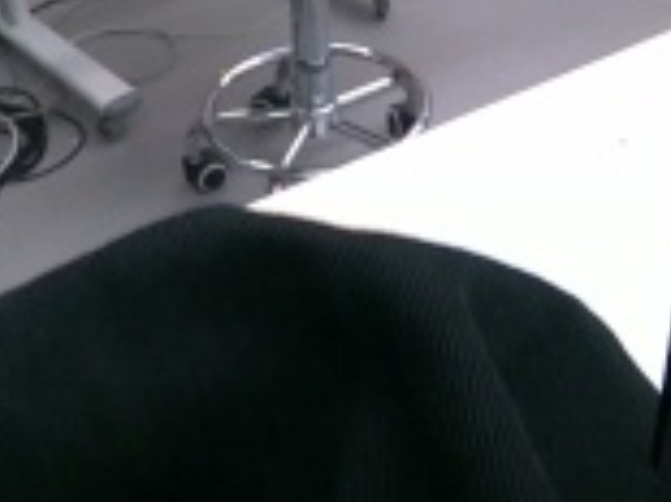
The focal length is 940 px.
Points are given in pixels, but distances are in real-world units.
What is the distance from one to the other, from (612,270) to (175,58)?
1449mm

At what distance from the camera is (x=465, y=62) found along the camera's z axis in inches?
65.93

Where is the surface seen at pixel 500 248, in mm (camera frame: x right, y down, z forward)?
(61, -1, 366)

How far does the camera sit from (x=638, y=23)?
175.2 cm

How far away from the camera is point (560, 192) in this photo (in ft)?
1.280

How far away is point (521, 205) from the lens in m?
0.385

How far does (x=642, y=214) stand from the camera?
0.378 m

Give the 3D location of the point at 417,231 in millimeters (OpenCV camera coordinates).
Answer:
(31, -7, 374)

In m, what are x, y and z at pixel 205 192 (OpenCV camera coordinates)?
(-0.196, -0.086, 1.388)

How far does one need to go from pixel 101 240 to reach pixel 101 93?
30.1cm

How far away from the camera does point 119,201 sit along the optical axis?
4.564ft

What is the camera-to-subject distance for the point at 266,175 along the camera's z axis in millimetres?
1292

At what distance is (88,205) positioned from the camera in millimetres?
1388

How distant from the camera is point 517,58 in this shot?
5.499 ft
